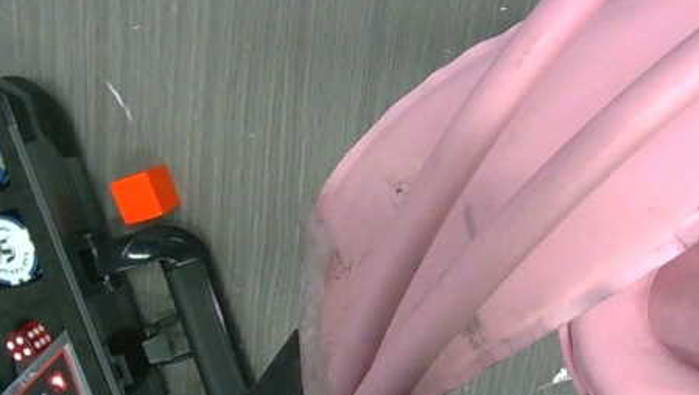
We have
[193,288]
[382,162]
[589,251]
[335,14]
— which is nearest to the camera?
[589,251]

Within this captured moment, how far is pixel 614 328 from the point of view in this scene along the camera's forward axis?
7.28 inches

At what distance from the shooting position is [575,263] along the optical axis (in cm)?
8.1

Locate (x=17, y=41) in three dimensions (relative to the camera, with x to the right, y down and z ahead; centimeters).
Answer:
(-19.1, -8.9, 39.4)

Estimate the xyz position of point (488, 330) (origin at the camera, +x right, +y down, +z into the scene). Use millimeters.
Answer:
(17, 17, 83)

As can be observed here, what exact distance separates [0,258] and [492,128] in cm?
35.5

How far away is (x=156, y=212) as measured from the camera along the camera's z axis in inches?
14.66

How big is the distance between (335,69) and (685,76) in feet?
0.941

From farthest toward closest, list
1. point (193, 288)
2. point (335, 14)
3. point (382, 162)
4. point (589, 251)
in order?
point (193, 288) > point (335, 14) > point (382, 162) > point (589, 251)

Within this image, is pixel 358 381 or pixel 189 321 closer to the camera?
pixel 358 381

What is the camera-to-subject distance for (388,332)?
0.301 feet

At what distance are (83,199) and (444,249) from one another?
0.337 meters

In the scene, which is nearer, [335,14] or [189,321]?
[335,14]

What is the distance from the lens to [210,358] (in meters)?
0.384

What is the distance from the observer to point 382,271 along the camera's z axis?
0.090 metres

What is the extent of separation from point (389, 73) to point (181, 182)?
0.444 feet

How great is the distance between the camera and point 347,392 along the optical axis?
0.297 ft

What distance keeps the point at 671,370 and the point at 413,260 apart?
128mm

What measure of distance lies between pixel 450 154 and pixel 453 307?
0.019 metres

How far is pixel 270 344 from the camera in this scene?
0.400 m

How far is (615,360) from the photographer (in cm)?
18.5

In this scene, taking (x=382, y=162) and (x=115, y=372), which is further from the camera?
(x=115, y=372)

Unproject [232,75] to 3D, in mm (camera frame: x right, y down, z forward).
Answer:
(-63, -65, 371)
